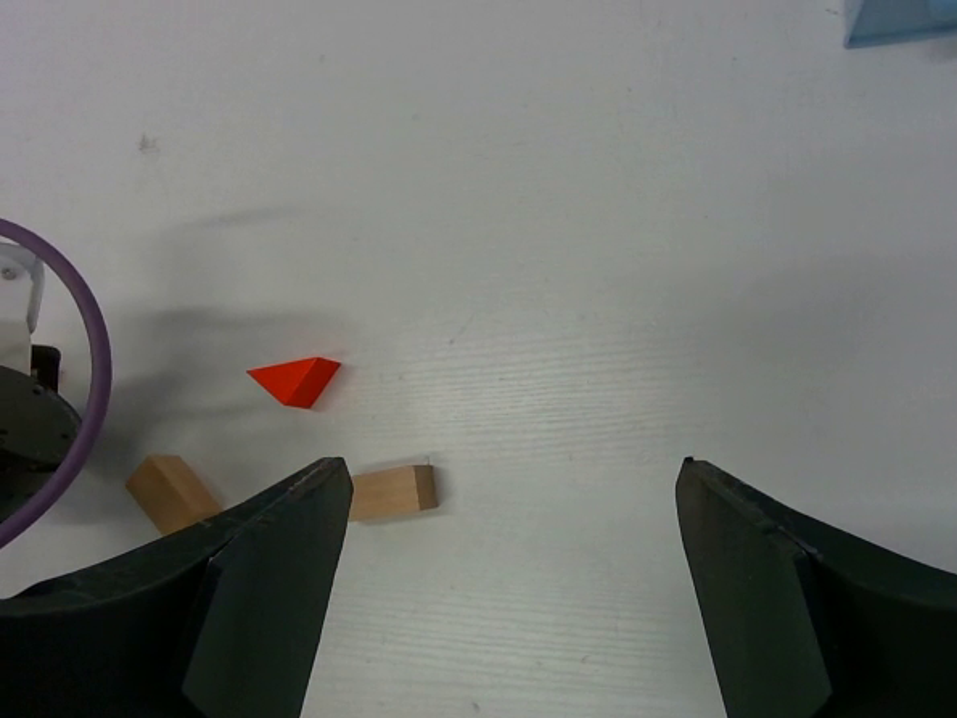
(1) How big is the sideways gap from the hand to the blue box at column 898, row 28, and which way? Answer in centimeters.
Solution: right by 18.8 cm
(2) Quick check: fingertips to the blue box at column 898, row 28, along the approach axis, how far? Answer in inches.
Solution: 9.9 in
